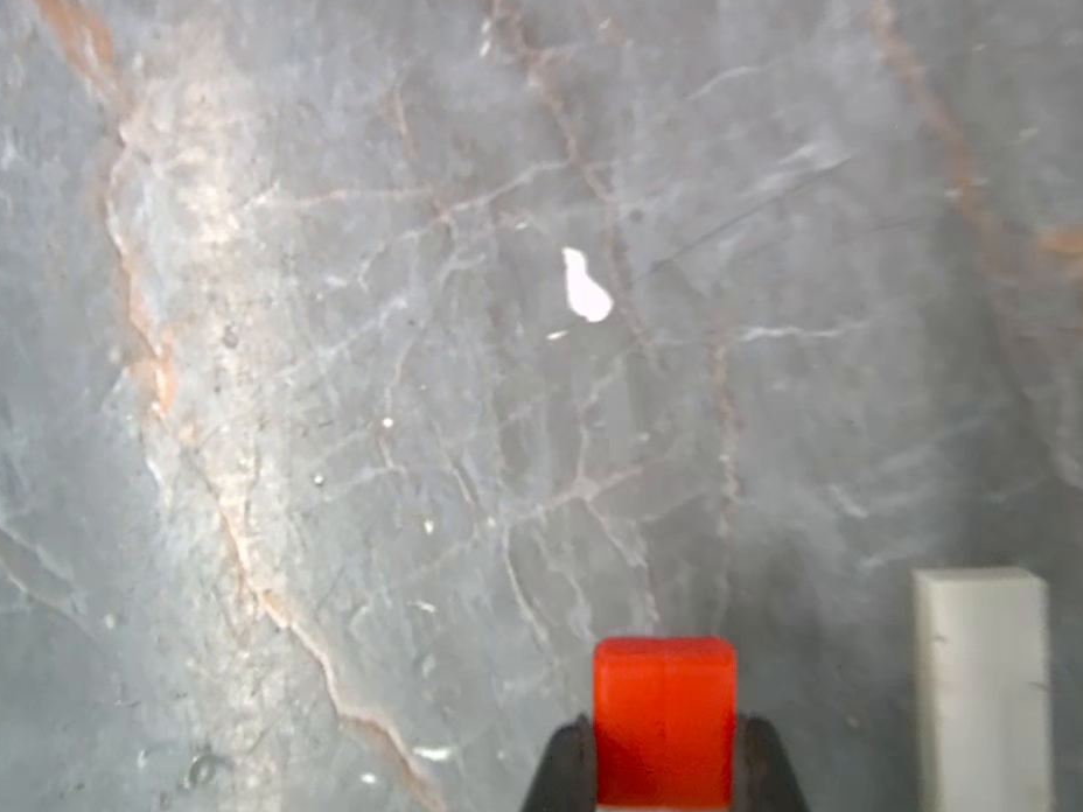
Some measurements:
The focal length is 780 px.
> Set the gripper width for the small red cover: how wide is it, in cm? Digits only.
1.6
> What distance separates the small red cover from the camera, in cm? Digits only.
9.1
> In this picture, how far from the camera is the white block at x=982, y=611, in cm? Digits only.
12.1
